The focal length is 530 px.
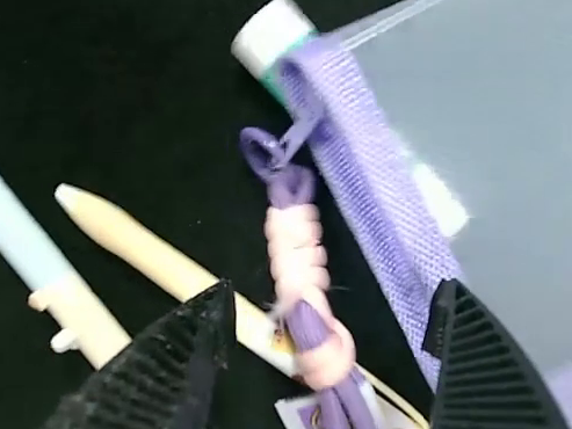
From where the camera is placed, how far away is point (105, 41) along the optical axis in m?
0.16

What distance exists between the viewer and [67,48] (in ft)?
0.53

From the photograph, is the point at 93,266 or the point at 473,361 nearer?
the point at 473,361

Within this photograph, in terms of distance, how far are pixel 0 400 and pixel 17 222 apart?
0.175ft

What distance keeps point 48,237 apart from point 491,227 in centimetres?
13.4

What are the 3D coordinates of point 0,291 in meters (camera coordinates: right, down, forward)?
(-0.085, 0.023, 0.156)

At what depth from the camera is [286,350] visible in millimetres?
152

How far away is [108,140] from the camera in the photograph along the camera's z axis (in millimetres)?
161

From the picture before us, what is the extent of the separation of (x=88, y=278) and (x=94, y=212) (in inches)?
0.84

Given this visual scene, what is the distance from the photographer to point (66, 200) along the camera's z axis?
0.15 m

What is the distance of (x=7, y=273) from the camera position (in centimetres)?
15.6

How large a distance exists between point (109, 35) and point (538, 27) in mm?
134

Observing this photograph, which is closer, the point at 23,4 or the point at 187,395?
the point at 187,395

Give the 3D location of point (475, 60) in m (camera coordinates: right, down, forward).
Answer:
(0.059, -0.048, 0.168)

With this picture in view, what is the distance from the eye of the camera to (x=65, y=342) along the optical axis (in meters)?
0.15

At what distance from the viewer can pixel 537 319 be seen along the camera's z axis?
0.16 metres

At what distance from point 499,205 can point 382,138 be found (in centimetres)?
5.0

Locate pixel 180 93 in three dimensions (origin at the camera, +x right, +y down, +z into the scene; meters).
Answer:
(-0.033, -0.037, 0.164)

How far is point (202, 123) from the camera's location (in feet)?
0.54

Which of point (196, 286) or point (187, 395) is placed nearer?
point (187, 395)

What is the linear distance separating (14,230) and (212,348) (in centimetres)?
7.6
